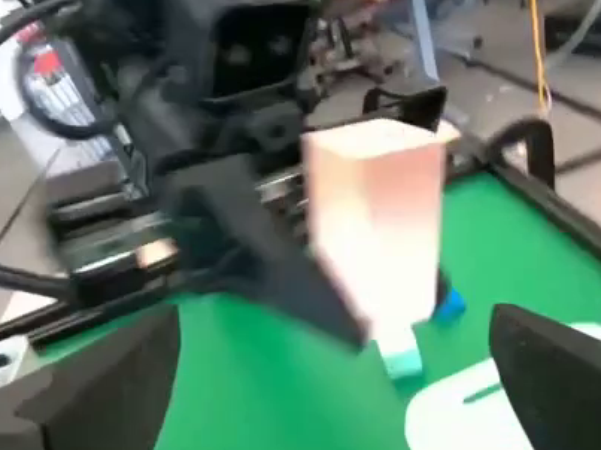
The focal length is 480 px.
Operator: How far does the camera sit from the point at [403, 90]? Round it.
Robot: Somewhere near 0.24 metres.
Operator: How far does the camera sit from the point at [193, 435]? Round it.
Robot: Somewhere near 0.41 metres.
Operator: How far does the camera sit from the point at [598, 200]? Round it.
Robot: Somewhere near 1.69 metres.
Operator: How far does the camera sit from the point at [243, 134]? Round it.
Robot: Somewhere near 0.20 metres.
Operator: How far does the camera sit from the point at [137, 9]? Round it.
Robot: Somewhere near 0.21 metres.
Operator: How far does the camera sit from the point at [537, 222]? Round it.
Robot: Somewhere near 0.49 metres.
